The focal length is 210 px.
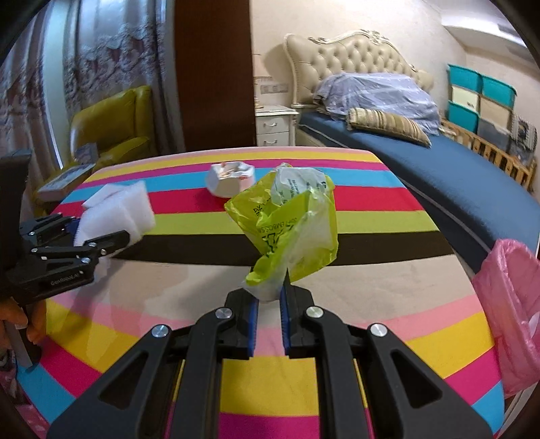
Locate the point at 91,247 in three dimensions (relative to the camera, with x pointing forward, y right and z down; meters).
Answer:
(0.126, -0.148, 0.020)

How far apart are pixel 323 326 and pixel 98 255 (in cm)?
18.1

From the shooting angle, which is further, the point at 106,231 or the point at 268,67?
the point at 268,67

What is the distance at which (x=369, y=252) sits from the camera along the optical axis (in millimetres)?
200

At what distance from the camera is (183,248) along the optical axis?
0.696 feet

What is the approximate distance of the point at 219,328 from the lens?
2.63 inches

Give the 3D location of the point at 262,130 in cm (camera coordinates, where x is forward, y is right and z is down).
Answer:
(149.3, -5.1, -70.8)

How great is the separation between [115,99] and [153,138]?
49.7 centimetres

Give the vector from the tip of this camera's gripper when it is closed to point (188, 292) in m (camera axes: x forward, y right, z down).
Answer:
(0.039, -0.073, 0.025)

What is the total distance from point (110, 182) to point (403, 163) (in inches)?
41.76

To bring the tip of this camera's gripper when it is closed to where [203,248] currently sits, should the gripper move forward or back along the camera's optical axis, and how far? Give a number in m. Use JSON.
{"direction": "forward", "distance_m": 0.083}

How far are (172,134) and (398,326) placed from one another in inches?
72.01

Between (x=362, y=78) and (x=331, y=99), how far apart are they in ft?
1.167

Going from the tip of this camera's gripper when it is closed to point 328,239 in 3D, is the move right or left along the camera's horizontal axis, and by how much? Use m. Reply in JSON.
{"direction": "right", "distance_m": 0.032}

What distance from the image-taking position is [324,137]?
4.546 feet

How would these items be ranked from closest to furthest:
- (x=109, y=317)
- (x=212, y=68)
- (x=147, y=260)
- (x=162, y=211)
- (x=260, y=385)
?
(x=260, y=385), (x=109, y=317), (x=147, y=260), (x=162, y=211), (x=212, y=68)

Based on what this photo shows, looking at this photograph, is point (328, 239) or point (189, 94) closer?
point (328, 239)

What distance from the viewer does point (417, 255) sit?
0.619ft

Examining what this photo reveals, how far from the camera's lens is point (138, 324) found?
13.9cm

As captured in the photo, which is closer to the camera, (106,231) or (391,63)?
(106,231)

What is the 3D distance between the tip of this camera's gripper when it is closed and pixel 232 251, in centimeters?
8.8

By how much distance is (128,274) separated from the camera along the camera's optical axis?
0.181 meters

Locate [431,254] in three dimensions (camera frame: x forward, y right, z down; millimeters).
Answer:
(188, 190, 37)

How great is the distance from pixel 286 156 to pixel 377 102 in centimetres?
143.4

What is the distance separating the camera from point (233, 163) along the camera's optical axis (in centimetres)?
30.4

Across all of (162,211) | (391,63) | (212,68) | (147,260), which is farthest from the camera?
(391,63)

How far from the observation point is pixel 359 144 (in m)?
1.030
